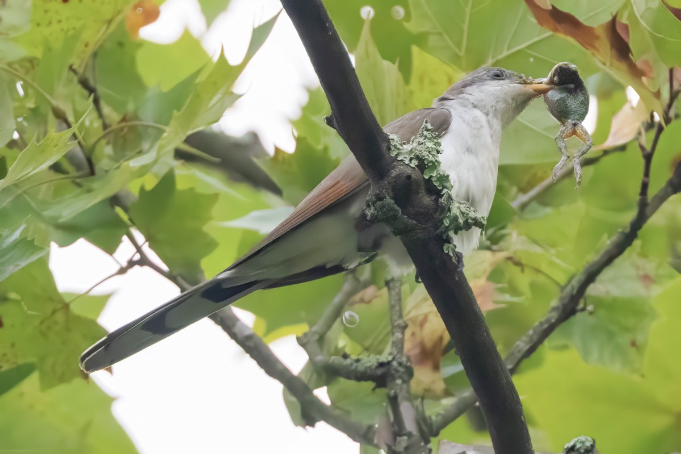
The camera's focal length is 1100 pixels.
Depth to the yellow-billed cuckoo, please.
Approximately 549mm
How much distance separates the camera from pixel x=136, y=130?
Approximately 502mm
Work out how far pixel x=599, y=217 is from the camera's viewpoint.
Approximately 513mm
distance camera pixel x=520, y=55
Approximately 506mm
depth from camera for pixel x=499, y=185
Approximately 538mm
